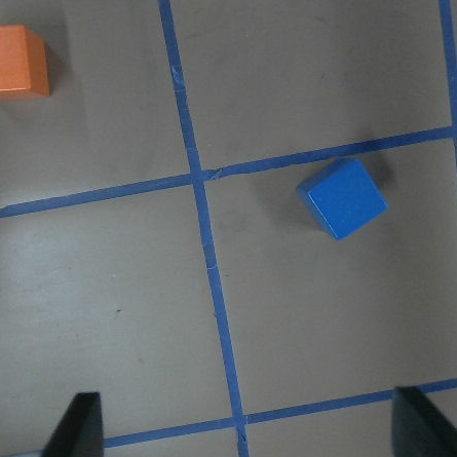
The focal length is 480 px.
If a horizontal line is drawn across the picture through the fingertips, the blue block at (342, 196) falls above it.
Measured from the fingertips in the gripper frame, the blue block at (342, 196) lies 9 centimetres to the right, 6 centimetres up and 23 centimetres forward.
